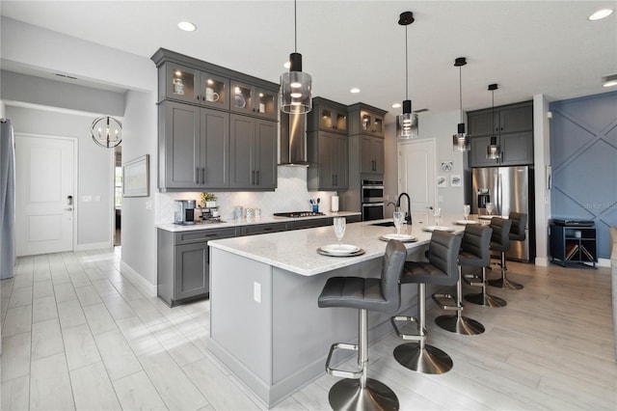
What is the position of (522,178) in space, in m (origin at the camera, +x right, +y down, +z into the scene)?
(3.74, -0.48, 5.21)

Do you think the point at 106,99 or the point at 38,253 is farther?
the point at 38,253

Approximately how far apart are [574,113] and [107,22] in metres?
7.10

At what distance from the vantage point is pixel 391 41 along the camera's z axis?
10.7 feet

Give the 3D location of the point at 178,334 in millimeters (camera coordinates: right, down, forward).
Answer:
(-1175, 1167, 2701)

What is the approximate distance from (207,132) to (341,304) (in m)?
3.08

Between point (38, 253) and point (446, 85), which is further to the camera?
point (38, 253)

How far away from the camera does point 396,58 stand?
369 cm

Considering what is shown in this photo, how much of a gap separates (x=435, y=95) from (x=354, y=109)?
1451 millimetres

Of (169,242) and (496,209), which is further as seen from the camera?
(496,209)

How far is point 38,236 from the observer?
236 inches

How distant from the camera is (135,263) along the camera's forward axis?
4391mm

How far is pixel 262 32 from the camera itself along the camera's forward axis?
3078mm

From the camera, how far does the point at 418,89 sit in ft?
15.7

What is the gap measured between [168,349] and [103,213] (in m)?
5.74

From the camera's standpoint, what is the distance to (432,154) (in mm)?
6383

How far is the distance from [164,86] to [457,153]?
532 centimetres

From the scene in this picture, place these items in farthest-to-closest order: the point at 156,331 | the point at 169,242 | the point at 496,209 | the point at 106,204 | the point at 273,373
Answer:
1. the point at 106,204
2. the point at 496,209
3. the point at 169,242
4. the point at 156,331
5. the point at 273,373

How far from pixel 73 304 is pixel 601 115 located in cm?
826

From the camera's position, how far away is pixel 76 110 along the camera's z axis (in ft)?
15.1

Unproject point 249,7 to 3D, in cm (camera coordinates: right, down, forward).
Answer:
(-53, -177, 266)

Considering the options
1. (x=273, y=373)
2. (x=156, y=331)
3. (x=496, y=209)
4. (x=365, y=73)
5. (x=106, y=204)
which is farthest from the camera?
(x=106, y=204)

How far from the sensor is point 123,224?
16.5 ft
